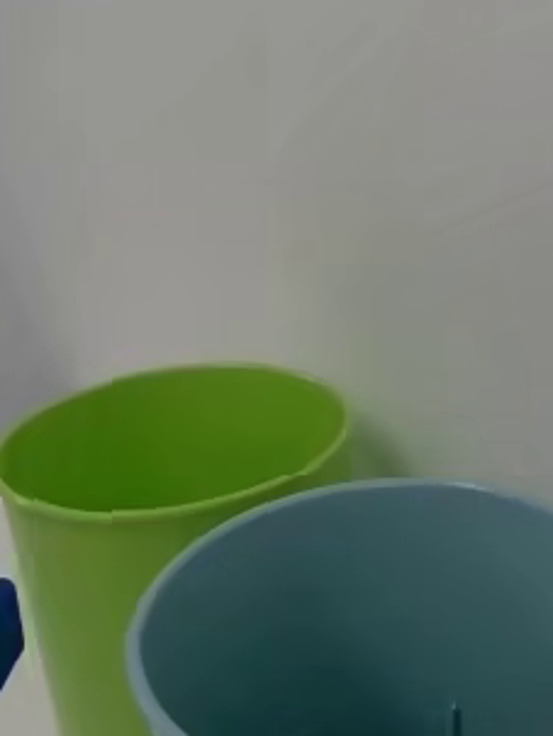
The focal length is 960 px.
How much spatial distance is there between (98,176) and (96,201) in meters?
0.03

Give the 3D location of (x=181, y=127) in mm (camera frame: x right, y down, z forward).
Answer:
(-58, -148, 594)

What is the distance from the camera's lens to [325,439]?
1.591 ft

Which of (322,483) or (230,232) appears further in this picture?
(230,232)

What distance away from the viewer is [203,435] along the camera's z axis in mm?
540

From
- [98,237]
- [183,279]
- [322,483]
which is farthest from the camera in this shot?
[98,237]

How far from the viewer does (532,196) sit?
34.2 centimetres

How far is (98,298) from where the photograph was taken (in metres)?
0.82

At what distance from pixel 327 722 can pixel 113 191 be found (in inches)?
17.79

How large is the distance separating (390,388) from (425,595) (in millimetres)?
111

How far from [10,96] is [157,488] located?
51.2cm

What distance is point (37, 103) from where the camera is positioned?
0.83m

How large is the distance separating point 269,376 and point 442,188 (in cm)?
16.6

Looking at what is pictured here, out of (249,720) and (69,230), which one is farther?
(69,230)

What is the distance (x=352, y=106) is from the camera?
16.84 inches

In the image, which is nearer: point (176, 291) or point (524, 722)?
point (524, 722)

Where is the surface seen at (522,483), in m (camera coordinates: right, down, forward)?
(0.101, 0.048, 0.390)

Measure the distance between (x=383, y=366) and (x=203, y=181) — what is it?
0.644ft

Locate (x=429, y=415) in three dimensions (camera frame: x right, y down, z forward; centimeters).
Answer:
(7.0, 2.1, 43.5)

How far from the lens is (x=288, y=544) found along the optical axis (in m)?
0.37

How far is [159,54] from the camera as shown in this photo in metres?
0.60

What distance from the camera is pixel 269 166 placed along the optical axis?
50.8 cm

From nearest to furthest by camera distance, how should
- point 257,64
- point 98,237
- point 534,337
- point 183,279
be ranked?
point 534,337 → point 257,64 → point 183,279 → point 98,237
